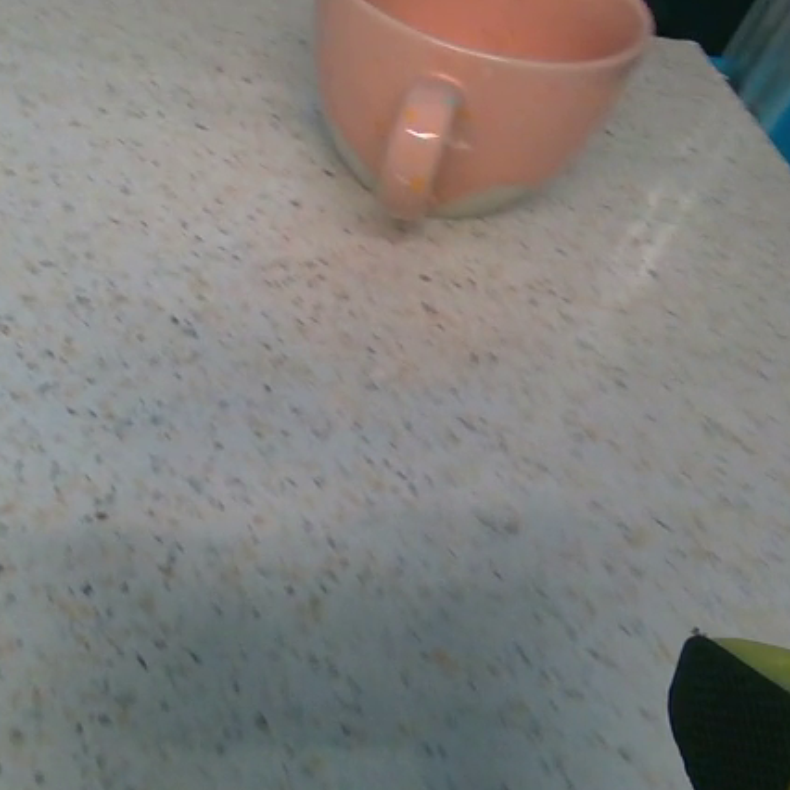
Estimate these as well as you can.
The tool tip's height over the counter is 7.7 cm.
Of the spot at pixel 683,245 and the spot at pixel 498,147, the spot at pixel 683,245 is lower.
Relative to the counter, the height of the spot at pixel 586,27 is 6.6 cm.
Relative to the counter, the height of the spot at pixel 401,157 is 5.6 cm.
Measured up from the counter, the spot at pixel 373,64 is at 6.2 cm.
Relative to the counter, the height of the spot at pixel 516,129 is 5.6 cm.
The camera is 17.0 cm above the counter.
